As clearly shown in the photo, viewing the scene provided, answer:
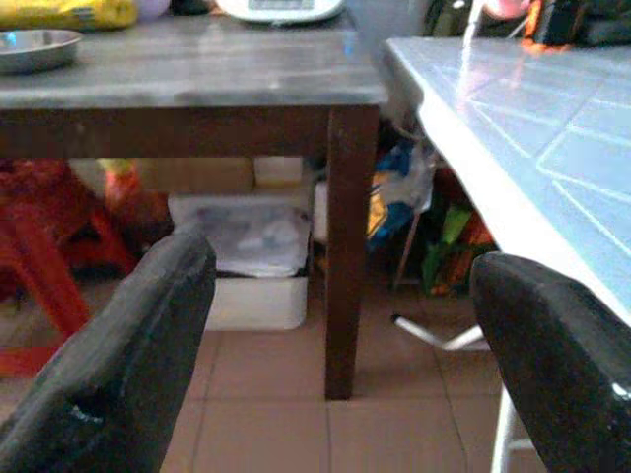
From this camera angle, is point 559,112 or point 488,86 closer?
point 559,112

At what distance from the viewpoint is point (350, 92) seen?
0.454m

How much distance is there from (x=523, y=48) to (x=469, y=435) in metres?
0.746

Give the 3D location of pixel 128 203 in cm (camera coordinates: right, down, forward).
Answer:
(-52.1, -8.9, 109.5)

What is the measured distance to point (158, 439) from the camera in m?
0.069

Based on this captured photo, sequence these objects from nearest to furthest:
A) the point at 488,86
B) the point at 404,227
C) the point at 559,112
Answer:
the point at 559,112 → the point at 488,86 → the point at 404,227

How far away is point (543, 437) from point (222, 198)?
1.029 meters

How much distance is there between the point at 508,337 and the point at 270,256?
0.834 meters

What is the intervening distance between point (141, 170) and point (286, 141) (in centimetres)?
67.4

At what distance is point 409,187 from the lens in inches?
33.81

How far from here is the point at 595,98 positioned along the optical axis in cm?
42.8

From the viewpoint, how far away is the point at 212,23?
0.774 m

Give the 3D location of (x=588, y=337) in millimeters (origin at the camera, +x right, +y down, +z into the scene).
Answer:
(44, 16, 64)

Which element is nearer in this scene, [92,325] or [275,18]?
[92,325]

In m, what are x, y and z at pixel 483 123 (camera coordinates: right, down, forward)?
(0.159, -0.108, 0.381)

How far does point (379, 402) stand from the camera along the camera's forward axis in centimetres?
88.6

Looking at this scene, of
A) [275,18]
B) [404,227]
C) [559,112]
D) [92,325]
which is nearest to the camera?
[92,325]

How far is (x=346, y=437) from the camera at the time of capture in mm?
832

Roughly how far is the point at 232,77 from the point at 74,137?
21.1 cm

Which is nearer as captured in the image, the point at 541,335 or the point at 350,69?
the point at 541,335

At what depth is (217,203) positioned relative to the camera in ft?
3.436

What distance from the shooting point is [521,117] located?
38.8 centimetres

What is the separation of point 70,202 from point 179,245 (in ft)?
2.850
